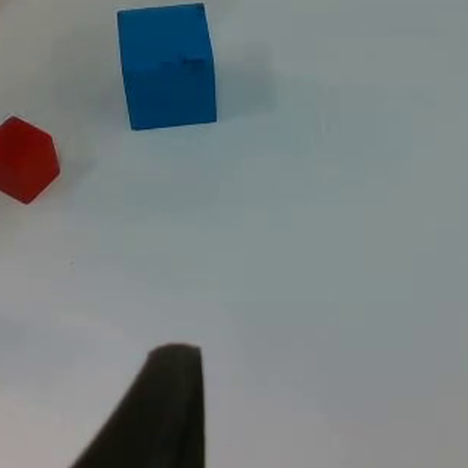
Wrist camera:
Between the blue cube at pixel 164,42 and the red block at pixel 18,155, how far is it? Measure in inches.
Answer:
3.8
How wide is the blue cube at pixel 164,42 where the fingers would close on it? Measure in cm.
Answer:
4.8
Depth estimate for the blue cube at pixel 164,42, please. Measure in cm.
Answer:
49.3
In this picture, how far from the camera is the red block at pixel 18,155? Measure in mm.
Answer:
471
